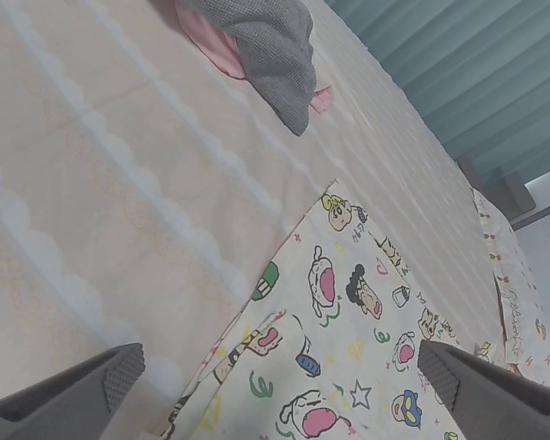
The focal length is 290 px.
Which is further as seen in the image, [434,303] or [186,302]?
[434,303]

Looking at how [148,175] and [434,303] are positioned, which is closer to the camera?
[148,175]

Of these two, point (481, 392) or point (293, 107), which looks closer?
point (481, 392)

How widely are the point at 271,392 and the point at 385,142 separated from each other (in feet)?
1.705

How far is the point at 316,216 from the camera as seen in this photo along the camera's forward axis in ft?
0.902

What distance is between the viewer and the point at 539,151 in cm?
127.1

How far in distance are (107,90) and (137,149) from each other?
0.056 meters

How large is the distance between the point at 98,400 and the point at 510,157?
195.2 cm

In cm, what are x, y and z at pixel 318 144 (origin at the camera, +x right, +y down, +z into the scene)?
(5.4, -9.4, 35.4)

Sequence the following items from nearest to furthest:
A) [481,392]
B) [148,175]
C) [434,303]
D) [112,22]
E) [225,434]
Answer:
1. [481,392]
2. [225,434]
3. [148,175]
4. [112,22]
5. [434,303]

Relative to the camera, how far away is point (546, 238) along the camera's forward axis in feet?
3.421

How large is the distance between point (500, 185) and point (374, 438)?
5.713 feet

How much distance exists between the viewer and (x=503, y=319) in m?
0.654

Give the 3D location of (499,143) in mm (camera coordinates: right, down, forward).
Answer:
(1249, -415, 1342)

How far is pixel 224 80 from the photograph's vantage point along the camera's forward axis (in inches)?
11.35

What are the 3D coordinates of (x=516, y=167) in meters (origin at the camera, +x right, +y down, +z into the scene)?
(1.416, -0.292, 1.388)

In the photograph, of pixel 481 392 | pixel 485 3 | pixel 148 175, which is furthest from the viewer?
pixel 485 3

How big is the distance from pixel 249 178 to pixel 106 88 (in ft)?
0.441

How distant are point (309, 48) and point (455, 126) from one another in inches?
55.86

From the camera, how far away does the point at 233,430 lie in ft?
0.420

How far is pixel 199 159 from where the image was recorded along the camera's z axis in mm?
219

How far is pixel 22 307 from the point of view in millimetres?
106

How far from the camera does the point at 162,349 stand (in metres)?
0.143
